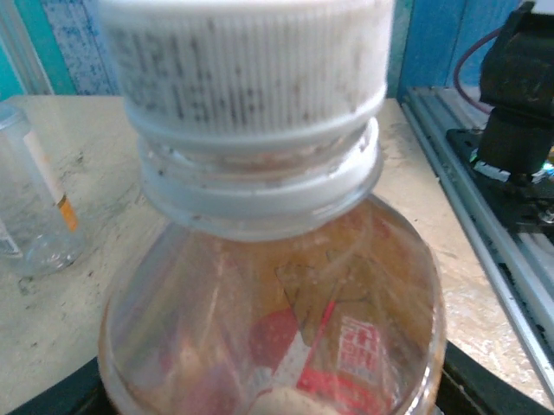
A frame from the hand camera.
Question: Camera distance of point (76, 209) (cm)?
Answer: Roughly 33.8 centimetres.

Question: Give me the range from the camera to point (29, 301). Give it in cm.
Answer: Roughly 24.7 centimetres.

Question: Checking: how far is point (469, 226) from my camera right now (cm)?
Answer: Roughly 32.2 centimetres.

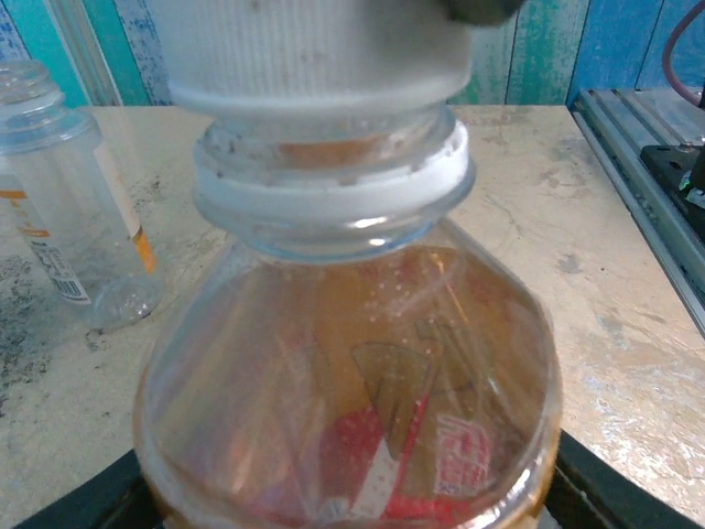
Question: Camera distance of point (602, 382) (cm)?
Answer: Roughly 21.7 centimetres.

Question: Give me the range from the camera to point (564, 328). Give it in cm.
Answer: Roughly 24.7 centimetres.

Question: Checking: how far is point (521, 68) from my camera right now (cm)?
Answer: Roughly 57.3 centimetres.

